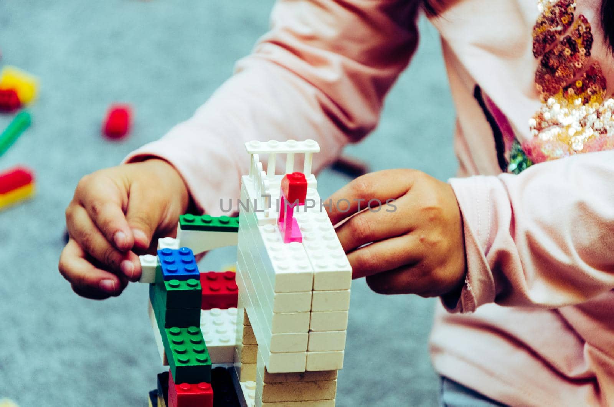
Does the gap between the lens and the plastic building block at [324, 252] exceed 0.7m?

No.

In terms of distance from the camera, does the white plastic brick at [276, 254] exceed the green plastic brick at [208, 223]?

No.

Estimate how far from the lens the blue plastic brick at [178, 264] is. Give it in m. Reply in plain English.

0.506m, roughly.

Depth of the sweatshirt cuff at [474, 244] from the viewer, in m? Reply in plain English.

Its depth is about 0.516m.

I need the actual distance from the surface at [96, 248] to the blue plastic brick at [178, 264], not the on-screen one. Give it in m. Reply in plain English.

I get 0.077m.

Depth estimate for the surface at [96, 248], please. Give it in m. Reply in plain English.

Close to 0.567m.

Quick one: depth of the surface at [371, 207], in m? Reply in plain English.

0.510m or so.

